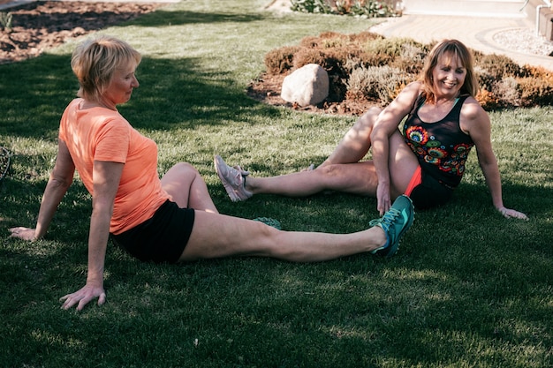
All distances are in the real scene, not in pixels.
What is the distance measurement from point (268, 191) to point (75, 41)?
8.35 meters

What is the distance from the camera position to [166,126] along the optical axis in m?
6.87

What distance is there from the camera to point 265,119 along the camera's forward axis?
7.22 m

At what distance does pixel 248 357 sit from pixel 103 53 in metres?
1.77

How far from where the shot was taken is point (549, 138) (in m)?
6.61

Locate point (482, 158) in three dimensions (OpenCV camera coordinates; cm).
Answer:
(158, -20, 454)

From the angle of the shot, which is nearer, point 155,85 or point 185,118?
point 185,118

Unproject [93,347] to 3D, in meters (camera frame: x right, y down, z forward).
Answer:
(-0.94, 0.84, 3.05)

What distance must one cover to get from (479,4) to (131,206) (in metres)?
15.1

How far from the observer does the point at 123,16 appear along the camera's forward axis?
15273 millimetres

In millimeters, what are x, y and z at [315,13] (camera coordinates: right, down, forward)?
(1074, -4658, 16203)

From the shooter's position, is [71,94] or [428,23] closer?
[71,94]

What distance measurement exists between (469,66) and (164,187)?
7.92ft

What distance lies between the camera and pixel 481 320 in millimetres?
3281

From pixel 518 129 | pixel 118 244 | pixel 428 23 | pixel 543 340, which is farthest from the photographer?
pixel 428 23

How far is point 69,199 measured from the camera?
4848 millimetres

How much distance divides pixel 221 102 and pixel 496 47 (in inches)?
263

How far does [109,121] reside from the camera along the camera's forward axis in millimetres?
3266

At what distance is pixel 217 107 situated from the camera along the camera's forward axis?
7621 mm

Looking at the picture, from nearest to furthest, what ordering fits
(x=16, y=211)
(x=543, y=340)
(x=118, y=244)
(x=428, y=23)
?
(x=543, y=340) < (x=118, y=244) < (x=16, y=211) < (x=428, y=23)

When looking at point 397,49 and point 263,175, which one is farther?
point 397,49

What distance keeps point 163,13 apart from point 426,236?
42.7 feet

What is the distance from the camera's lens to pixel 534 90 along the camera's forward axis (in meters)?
7.85
